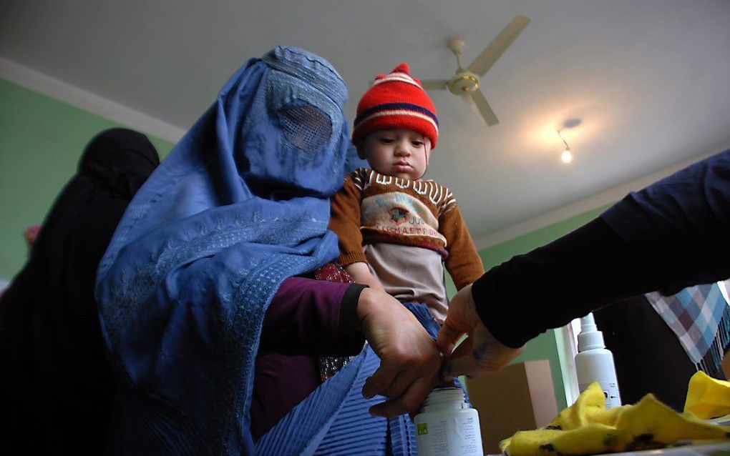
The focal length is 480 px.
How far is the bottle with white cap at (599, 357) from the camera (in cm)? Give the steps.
Edge pixels: (591, 313), (607, 407)
True size ≈ 19.2 cm
Apparent size = √((607 - 591)² + (407 - 313)²) = 95 px
Depth = focal length × true size / apparent size = 480 × 19.2 / 95 = 97.0 cm
